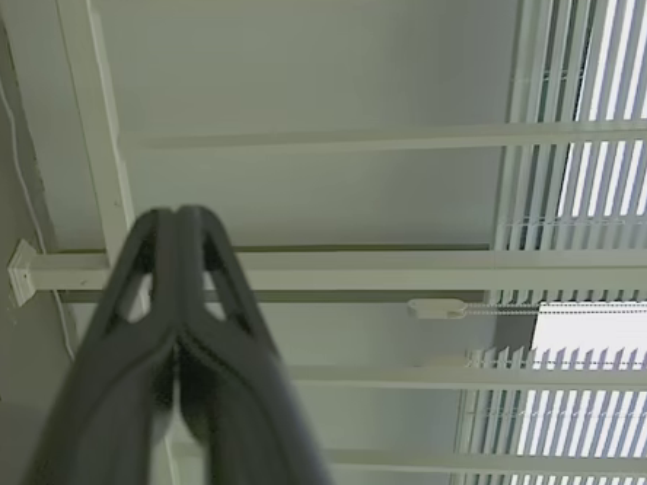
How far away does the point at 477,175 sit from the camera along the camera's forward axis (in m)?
1.092

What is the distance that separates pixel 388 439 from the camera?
4.299 ft

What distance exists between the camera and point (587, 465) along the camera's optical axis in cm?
128.0

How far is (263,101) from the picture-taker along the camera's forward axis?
3.455 feet

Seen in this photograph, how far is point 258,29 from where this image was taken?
0.990 m

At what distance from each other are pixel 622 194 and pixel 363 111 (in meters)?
0.350

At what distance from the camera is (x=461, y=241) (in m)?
1.135

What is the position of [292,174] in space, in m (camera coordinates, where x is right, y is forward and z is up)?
(-0.048, 1.087, 0.105)

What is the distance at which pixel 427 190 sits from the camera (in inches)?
43.46

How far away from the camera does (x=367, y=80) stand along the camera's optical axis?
104.9cm

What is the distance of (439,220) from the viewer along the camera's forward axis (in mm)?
1123

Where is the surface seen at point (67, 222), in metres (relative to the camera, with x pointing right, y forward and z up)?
(-0.418, 1.123, 0.032)

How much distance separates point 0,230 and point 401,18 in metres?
0.623

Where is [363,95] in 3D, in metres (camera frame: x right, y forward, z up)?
(0.056, 1.063, 0.216)
